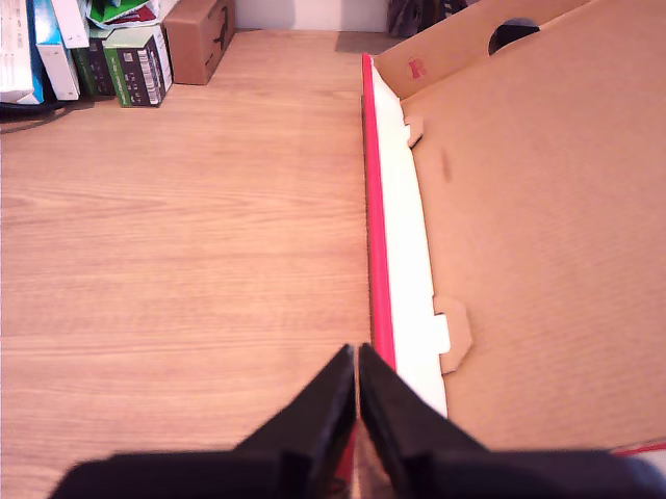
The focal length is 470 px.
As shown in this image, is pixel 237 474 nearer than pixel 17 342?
Yes

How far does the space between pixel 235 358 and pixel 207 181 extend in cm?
14.8

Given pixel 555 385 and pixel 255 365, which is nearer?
pixel 555 385

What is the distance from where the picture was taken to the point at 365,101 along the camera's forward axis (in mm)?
338

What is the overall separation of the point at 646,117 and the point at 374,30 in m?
0.38

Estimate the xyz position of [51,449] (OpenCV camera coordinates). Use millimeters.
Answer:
(-117, 76, 189)

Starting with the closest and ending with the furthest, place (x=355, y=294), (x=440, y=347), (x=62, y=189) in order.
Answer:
1. (x=440, y=347)
2. (x=355, y=294)
3. (x=62, y=189)

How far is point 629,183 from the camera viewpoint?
219 millimetres

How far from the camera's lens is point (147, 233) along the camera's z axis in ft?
0.93

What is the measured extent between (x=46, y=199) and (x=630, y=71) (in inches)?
14.27

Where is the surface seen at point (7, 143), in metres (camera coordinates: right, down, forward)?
(-0.249, -0.086, 0.349)

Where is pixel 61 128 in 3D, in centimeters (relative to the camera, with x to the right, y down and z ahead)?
(-21.9, -10.2, 36.6)

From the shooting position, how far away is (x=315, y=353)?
0.742ft

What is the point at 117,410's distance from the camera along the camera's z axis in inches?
7.96

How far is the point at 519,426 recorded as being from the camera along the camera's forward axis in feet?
0.58

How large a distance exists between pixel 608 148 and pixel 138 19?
360 millimetres

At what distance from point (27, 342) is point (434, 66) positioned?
343mm

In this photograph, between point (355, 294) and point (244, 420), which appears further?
point (355, 294)

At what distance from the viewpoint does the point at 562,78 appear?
0.30 m

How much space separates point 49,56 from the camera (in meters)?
0.35

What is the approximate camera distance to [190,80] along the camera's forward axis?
16.67 inches

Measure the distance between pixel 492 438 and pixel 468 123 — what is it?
22.1cm

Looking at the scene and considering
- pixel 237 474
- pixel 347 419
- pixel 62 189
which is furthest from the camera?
pixel 62 189
